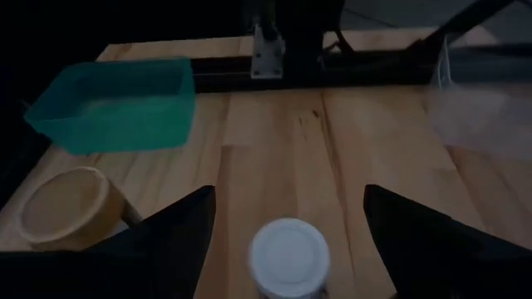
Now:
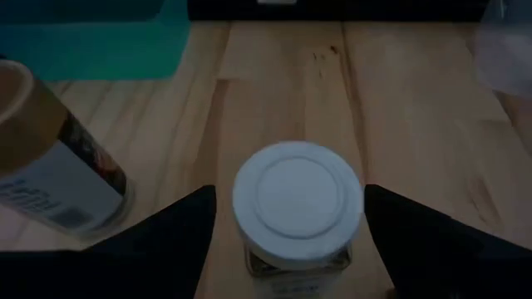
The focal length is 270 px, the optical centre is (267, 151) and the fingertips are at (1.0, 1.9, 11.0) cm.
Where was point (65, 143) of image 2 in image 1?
[124, 220]
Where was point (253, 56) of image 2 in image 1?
[250, 124]
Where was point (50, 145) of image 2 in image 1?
[115, 223]
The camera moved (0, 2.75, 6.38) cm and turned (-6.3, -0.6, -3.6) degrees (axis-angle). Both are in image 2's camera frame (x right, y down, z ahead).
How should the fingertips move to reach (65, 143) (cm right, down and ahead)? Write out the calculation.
Same point in image 1: (124, 220)
Lens distortion: small
Without the rotation = (124, 220) rotated by (6.3, 0.6, 3.6) degrees = (127, 180)
Disparity in x = 127 − 65 = 62 px
Pixels from centre = 127 − 267 = -140 px
Depth = (focal length × move right − pixels from centre × move ahead) ÷ disparity = (270 × 0 − (-140) × 6.38) ÷ 62 = (0 − (-893.2)) ÷ 62 = 893.2 ÷ 62 = 14.4 cm
Right of the camera ≈ -11.0 cm
Down from the camera ≈ -0.5 cm
Offset = (right, down, depth) − fingertips = (-11.0, -0.5, 14.4) − (1.0, 1.9, 11.0) = (-12.0, -2.4, 3.4) cm
If I closed now, would that point be between the fingertips? no
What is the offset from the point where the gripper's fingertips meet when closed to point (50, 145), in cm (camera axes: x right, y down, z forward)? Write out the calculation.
Same point in image 1: (115, 223)
Lens distortion: small
Without the rotation = (115, 223) rotated by (6.3, 0.6, 3.6) degrees = (119, 182)
Disparity in x = 119 − 50 = 69 px
Pixels from centre = 119 − 267 = -148 px
Depth = (focal length × move right − pixels from centre × move ahead) ÷ disparity = (270 × 0 − (-148) × 6.38) ÷ 69 = (0 − (-944.24)) ÷ 69 = 944.24 ÷ 69 = 13.7 cm
Right of the camera ≈ -11.2 cm
Down from the camera ≈ -0.3 cm
Offset = (right, down, depth) − fingertips = (-11.2, -0.3, 13.7) − (1.0, 1.9, 11.0) = (-12.2, -2.2, 2.7) cm
If I closed now, would that point be between the fingertips? no
